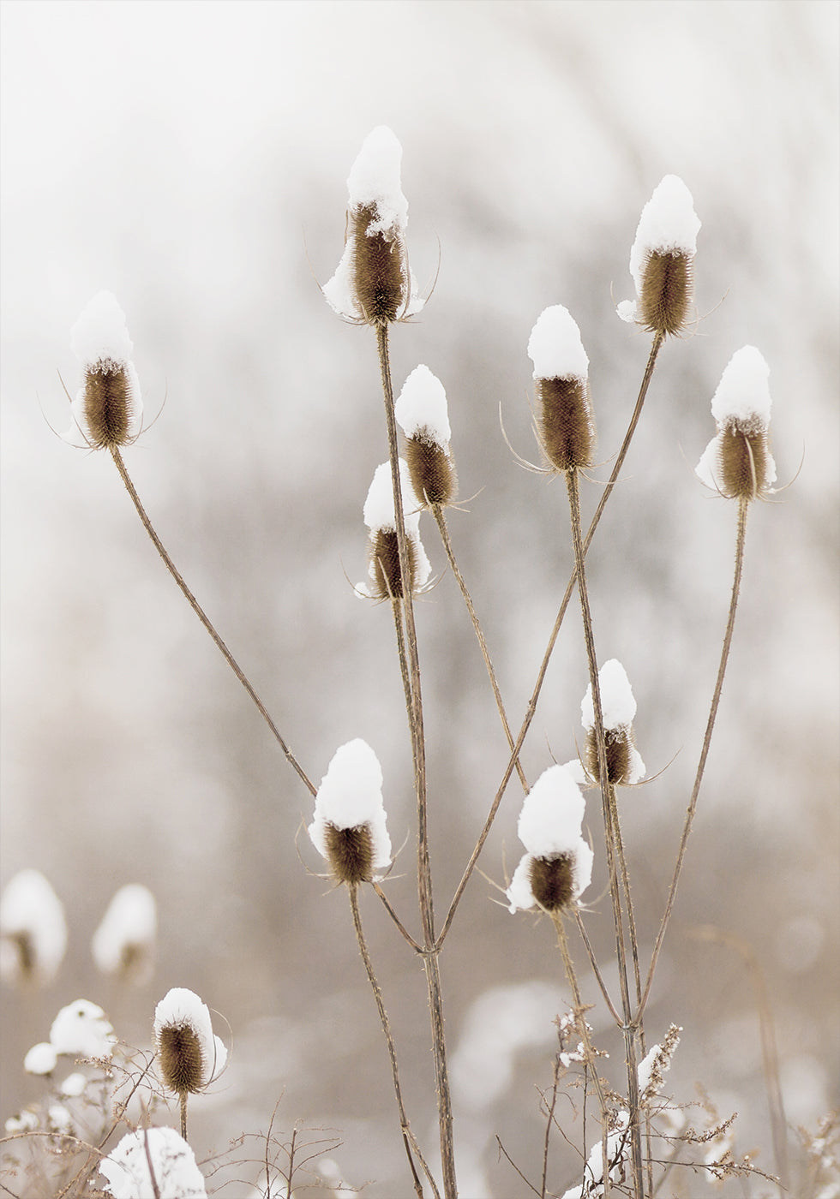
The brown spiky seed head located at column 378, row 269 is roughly 2.6 cm across.
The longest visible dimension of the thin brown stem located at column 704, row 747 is 26.3 cm.
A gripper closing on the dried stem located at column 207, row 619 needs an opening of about 0.4 cm.
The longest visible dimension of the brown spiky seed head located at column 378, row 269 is 5.8 cm.
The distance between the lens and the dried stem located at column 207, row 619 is 74.3 cm.
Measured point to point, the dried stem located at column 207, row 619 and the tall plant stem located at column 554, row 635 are 17.4 cm apart.
